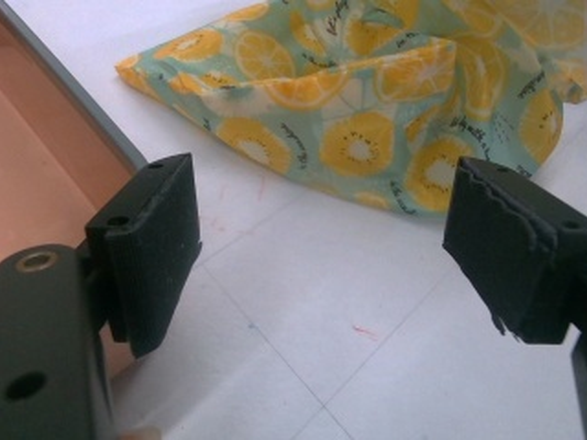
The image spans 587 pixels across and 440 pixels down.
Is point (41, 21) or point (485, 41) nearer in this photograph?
point (485, 41)

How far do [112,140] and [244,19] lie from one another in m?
0.18

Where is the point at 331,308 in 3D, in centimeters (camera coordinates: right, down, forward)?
(2.0, 4.6, 20.7)

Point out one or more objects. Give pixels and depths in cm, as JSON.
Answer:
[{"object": "bag", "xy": [386, 101], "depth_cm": 22.9}]

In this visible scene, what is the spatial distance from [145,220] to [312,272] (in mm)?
146

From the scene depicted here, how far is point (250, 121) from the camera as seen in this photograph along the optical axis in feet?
0.79

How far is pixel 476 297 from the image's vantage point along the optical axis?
22.5cm

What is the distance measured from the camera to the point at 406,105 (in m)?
0.23

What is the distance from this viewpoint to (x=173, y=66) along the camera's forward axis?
25.3 cm

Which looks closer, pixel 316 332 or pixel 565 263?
pixel 565 263

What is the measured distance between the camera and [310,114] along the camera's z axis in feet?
0.77

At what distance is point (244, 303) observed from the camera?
0.20 m

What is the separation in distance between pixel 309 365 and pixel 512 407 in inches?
4.08

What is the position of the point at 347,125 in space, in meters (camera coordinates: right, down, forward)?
(0.032, -0.056, 0.236)

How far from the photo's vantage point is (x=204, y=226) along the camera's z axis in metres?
0.22

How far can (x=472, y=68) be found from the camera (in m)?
0.23
